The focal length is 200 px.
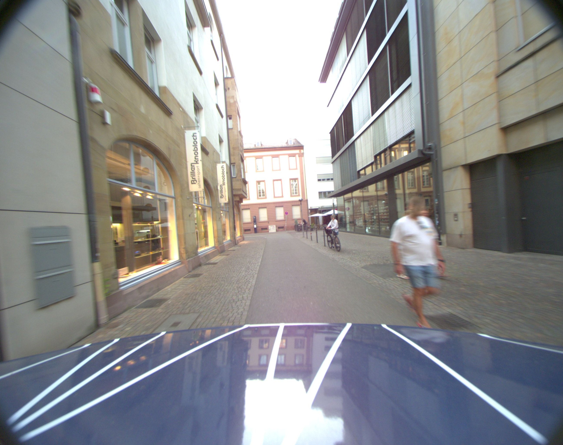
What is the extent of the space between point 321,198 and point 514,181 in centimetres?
2689

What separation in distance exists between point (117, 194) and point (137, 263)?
177 cm

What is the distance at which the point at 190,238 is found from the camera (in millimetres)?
7040

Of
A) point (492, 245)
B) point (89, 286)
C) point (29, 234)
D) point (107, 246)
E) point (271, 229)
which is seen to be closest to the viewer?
point (29, 234)

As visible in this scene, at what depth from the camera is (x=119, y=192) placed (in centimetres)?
415

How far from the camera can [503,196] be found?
613 cm

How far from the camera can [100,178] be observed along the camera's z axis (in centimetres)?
354

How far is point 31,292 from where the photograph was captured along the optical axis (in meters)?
2.26

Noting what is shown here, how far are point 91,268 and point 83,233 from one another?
1.92 feet

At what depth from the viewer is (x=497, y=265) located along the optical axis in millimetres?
5687

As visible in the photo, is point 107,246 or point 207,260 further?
point 207,260

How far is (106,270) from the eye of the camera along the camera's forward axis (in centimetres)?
347

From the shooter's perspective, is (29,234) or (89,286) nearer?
(29,234)

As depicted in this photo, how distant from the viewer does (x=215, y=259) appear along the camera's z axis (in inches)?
377

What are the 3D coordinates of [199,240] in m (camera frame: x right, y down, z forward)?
(-4.27, 0.83, 10.16)

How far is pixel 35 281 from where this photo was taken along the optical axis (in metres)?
2.30

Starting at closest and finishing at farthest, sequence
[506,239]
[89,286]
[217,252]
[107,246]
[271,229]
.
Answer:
1. [89,286]
2. [107,246]
3. [506,239]
4. [217,252]
5. [271,229]

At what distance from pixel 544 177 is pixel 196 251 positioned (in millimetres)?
10999

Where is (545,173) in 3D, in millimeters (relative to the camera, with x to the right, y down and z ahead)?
(7281, -1430, 5480)

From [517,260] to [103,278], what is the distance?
10.2 m

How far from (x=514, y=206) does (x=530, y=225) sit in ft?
2.22

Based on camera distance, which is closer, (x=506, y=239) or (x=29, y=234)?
(x=29, y=234)

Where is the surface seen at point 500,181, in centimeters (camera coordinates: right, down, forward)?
(677, -136, 615)
